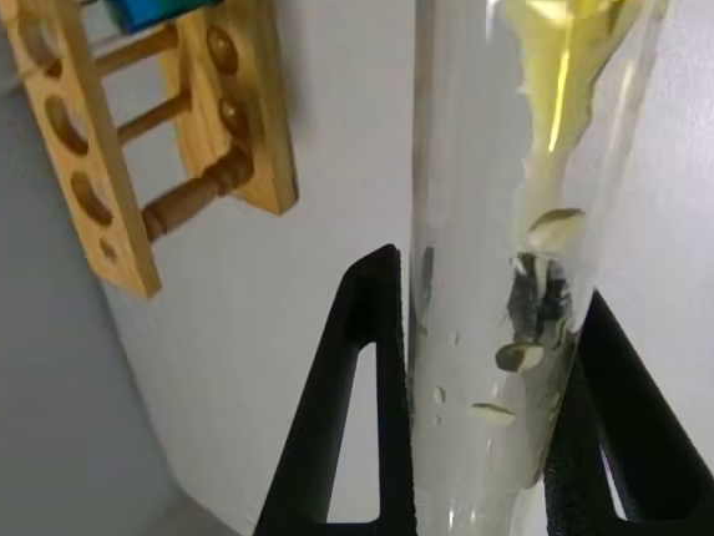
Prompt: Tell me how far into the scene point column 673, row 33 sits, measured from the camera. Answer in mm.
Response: It's about 211 millimeters away.

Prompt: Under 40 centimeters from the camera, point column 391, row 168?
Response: yes

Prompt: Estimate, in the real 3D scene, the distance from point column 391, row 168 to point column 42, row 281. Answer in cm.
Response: Looks like 33.7 centimeters.

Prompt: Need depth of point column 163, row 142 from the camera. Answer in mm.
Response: Looks like 425 millimeters.

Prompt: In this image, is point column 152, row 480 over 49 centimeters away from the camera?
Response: yes

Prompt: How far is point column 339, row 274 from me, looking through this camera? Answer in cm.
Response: Around 37.8 centimeters.

